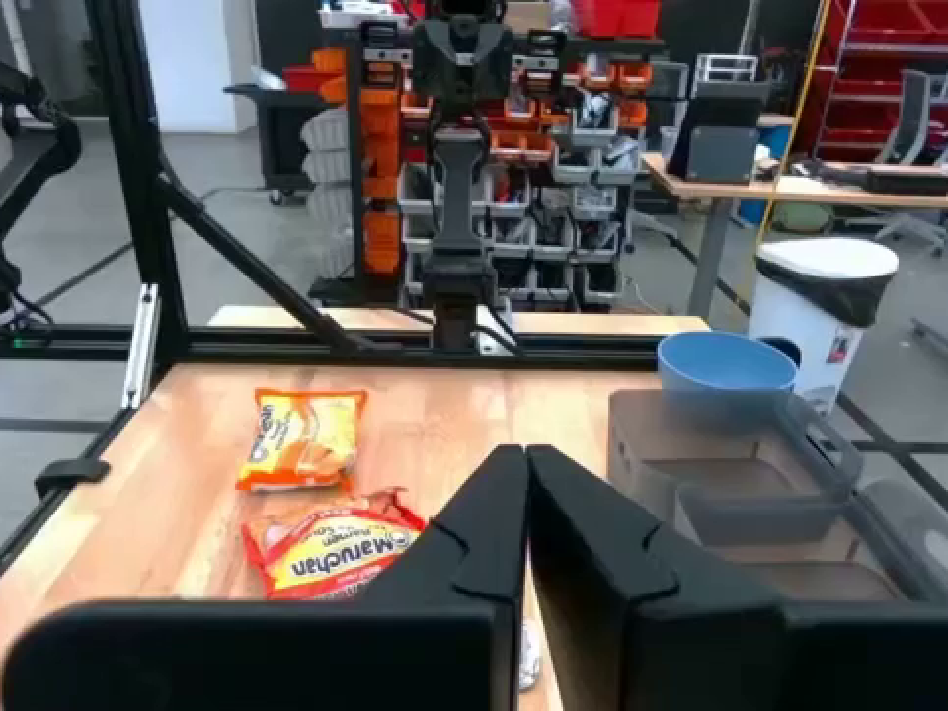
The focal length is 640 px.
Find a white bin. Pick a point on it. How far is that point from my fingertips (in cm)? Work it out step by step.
Where the fingertips would meet: at (521, 467), depth ~ 10.9 cm
White bin: at (826, 275), depth ~ 201.1 cm
Ahead = object depth - fingertip depth = 201.1 - 10.9 = 190.2 cm
Right of the fingertips ~ 115.5 cm
Down from the fingertips ~ -28.3 cm
Straight-line distance = sqrt(ahead**2 + right**2 + down**2) = sqrt(190.2**2 + 115.5**2 + (-28.3)**2) = 224.3 cm
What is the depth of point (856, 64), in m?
4.20
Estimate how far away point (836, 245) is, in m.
2.24
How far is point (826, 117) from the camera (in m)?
4.25
